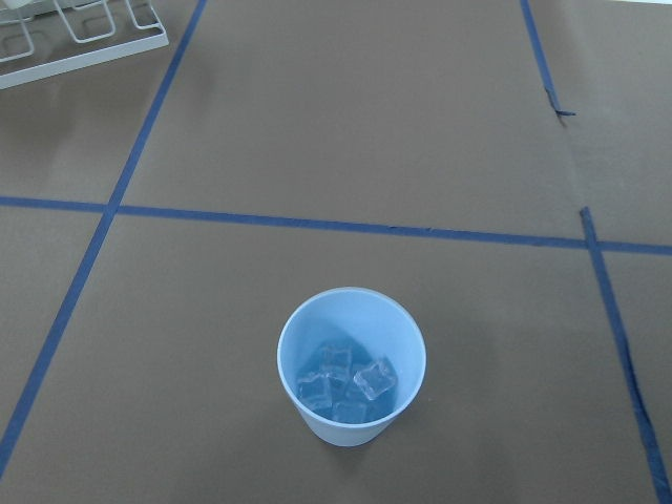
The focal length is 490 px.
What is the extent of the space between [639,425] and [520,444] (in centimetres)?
8.3

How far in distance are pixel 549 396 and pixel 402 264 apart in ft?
0.455

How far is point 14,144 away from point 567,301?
0.499m

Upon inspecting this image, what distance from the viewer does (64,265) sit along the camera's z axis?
0.378 metres

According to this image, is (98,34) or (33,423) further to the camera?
(98,34)

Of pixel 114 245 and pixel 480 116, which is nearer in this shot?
pixel 114 245

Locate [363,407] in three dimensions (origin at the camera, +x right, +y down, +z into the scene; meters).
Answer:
(0.017, 0.093, 0.296)

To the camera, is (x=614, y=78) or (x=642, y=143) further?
(x=614, y=78)

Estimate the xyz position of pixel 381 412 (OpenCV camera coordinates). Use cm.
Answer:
(2.7, 9.5, 29.5)

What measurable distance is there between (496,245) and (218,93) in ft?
1.013

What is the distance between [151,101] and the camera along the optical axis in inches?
19.13

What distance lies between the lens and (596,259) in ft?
1.280

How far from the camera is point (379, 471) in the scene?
0.299m

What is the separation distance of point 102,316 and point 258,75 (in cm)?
29.6

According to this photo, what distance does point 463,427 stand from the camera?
0.315 meters

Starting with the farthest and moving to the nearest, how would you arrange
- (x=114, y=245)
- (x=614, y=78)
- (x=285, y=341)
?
(x=614, y=78) > (x=114, y=245) > (x=285, y=341)

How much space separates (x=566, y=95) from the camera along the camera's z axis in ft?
1.655

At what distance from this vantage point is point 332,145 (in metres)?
0.456

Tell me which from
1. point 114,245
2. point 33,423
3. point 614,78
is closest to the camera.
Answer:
point 33,423

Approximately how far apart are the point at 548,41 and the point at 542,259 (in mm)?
310

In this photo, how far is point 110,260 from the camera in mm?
380

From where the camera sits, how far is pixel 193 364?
13.20 inches

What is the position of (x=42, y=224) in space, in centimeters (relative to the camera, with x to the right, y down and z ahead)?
(-24.1, -2.5, 39.9)
